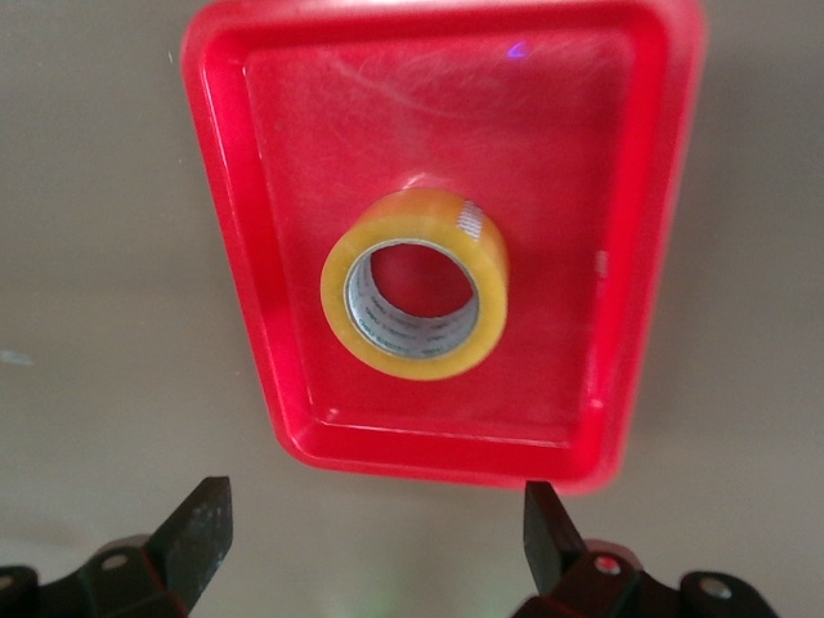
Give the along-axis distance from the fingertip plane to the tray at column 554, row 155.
138 millimetres.

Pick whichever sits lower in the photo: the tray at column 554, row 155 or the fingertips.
The fingertips.

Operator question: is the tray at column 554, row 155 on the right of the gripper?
Yes

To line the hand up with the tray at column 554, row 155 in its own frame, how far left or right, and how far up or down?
92 millimetres right, 135 millimetres up.

